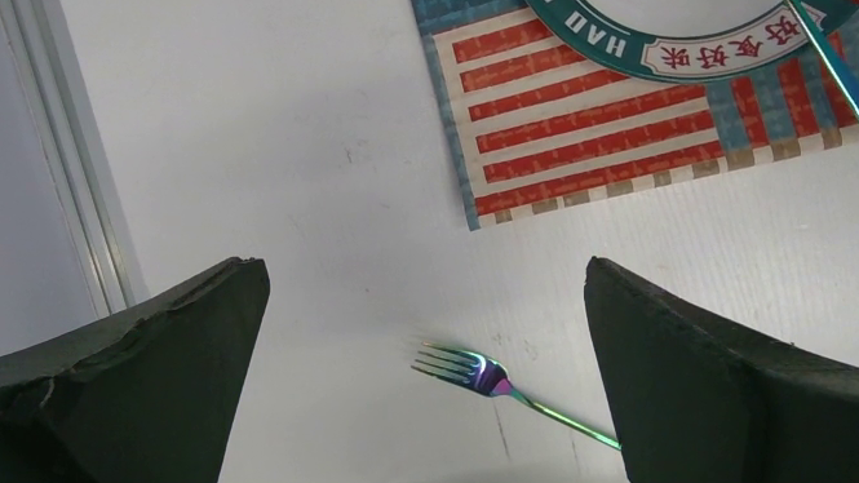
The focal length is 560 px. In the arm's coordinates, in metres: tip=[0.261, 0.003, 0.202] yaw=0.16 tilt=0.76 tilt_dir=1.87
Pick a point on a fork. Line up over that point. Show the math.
Fork: at (461, 367)
Where the gripper would land: (464, 194)
Gap right in the picture ≈ -0.001 m
Gap up in the picture ≈ -0.108 m
Picture right, in the arm's axes = (cos(yaw), sin(yaw)) = (cos(0.16), sin(0.16)) = (0.987, 0.159)
Picture up, in the arm's axes = (-sin(yaw), cos(yaw)) = (-0.159, 0.987)
Move = gap right × picture right + gap up × picture up = -0.001 × (0.987, 0.159) + (-0.108) × (-0.159, 0.987) = (0.016, -0.107) m
Target = tip + move = (0.261, 0.003) + (0.016, -0.107) = (0.277, -0.104) m
Distance to move = √(0.016² + (-0.107)²) = 0.108 m
Lined up before the move (within 0.02 m)? 0.108 ≥ 0.02, so no
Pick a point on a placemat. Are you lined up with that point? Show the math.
Placemat: at (561, 141)
Where the gripper would land: (464, 194)
Gap right in the picture ≈ 0.054 m
Gap up in the picture ≈ 0.029 m
Picture right, in the arm's axes = (cos(yaw), sin(yaw)) = (cos(0.16), sin(0.16)) = (0.987, 0.159)
Picture up, in the arm's axes = (-sin(yaw), cos(yaw)) = (-0.159, 0.987)
Move = gap right × picture right + gap up × picture up = 0.054 × (0.987, 0.159) + 0.029 × (-0.159, 0.987) = (0.049, 0.037) m
Target = tip + move = (0.261, 0.003) + (0.049, 0.037) = (0.310, 0.040) m
Distance to move = √(0.049² + 0.037²) = 0.061 m
Lined up (within 0.02 m)? 0.061 ≥ 0.02, so no
